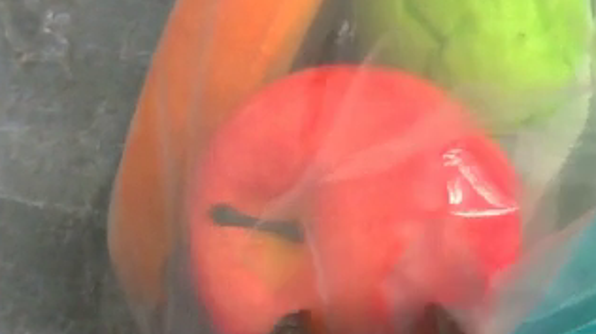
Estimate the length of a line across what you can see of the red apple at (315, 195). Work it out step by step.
Real size ≈ 5.9 cm
Opposite edges: (233, 115), (427, 305)
Apparent size = √((427 - 233)² + (305 - 115)²) = 272 px
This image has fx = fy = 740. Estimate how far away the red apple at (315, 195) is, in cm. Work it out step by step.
Depth = focal length × real size / apparent size = 740 × 5.9 / 272 = 16.1 cm
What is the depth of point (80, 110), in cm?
30.1
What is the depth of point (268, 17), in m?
0.162
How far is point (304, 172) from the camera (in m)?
0.153
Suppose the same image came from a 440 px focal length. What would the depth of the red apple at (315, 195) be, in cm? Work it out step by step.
Depth = focal length × real size / apparent size = 440 × 5.9 / 272 = 9.5 cm
